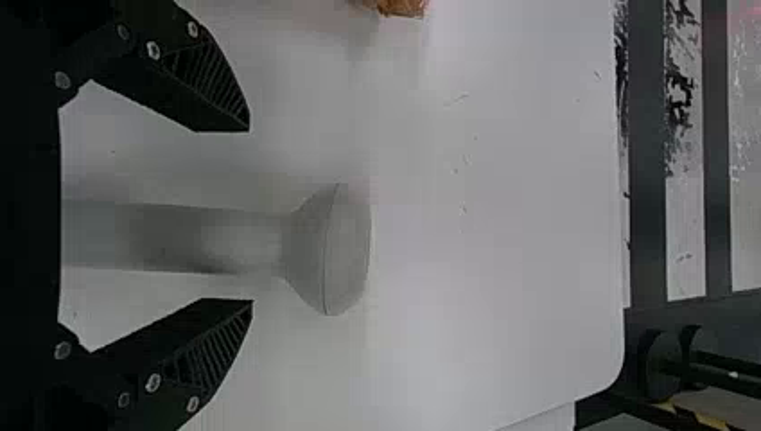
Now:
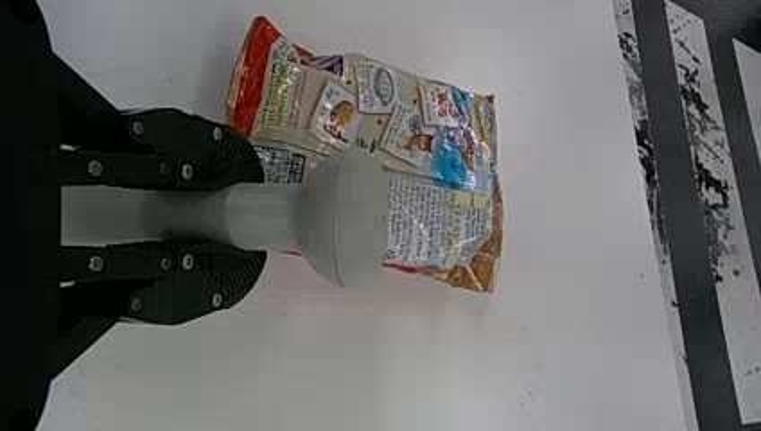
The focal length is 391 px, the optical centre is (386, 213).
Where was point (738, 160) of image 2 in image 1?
[708, 61]
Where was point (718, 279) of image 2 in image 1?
[669, 174]
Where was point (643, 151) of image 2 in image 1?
[617, 41]
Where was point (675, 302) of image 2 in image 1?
[627, 193]
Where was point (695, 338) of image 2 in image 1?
[640, 227]
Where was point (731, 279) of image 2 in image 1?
[680, 175]
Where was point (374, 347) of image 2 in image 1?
[280, 73]
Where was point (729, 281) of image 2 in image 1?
[678, 176]
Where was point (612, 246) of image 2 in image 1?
[570, 36]
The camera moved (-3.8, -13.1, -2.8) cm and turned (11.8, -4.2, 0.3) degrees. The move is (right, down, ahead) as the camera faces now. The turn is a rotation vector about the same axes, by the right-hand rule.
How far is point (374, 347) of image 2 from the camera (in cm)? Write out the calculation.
Same point in image 1: (280, 73)
Lens distortion: small
Corrected for the turn = (280, 73) rotated by (-11.8, 4.2, -0.3) degrees = (314, 161)
Disparity in y = 161 - 347 = -186 px
Pixels from centre = 161 - 213 = -52 px
Depth = (focal length * move down - pixels from centre * move ahead) / disparity = (391 * (-13.1) - (-52) * (-2.8)) / (-186) = (-5122.1 - 145.6) / (-186) = -5267.7 / (-186) = 28.3 cm
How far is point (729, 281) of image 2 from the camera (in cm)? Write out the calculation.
Same point in image 1: (678, 176)
Lens distortion: small
Corrected for the turn = (678, 176) rotated by (-11.8, 4.2, -0.3) degrees = (726, 255)
Disparity in y = 255 - 281 = -26 px
Pixels from centre = 255 - 213 = 42 px
Depth = (focal length * move down - pixels from centre * move ahead) / disparity = (391 * (-13.1) - 42 * (-2.8)) / (-26) = (-5122.1 - (-117.6)) / (-26) = -5004.5 / (-26) = 192.5 cm
